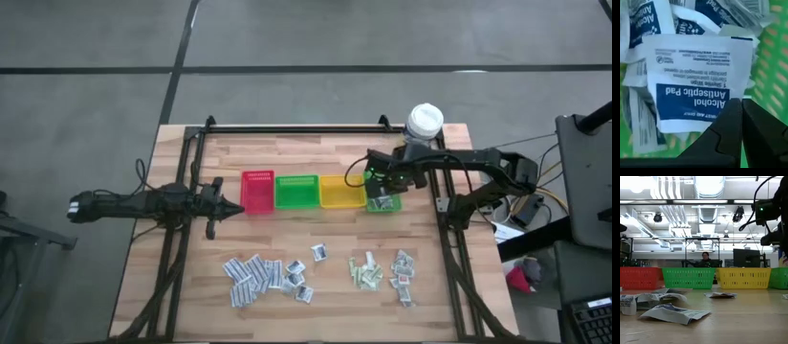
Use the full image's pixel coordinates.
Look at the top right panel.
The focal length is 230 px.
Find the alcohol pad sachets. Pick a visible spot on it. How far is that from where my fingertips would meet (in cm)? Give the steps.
Where the fingertips would meet: at (747, 112), depth ≈ 10.9 cm
Alcohol pad sachets: at (691, 80), depth ≈ 11.3 cm
Forward = object depth - fingertip depth = 11.3 - 10.9 = 0.4 cm
Right of the fingertips ≈ -2.7 cm
Down from the fingertips ≈ -1.5 cm
Total distance = √(forward² + right² + down²) = √(0.4² + (-2.7)² + (-1.5)²) = 3.1 cm
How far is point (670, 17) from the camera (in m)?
0.113
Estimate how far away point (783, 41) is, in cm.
12.7
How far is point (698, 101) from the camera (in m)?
0.115
